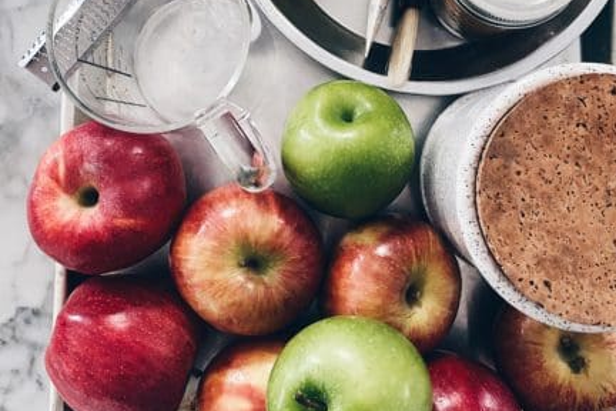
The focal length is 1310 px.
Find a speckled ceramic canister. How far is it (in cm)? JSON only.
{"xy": [464, 166], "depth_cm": 61.3}
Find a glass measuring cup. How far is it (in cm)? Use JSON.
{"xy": [160, 44], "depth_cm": 72.0}
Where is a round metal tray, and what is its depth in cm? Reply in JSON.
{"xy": [437, 50], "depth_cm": 74.5}
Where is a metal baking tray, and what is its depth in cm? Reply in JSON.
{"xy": [273, 109], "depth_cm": 72.5}
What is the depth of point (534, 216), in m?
0.61
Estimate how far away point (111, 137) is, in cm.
67.9
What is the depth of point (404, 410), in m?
0.61
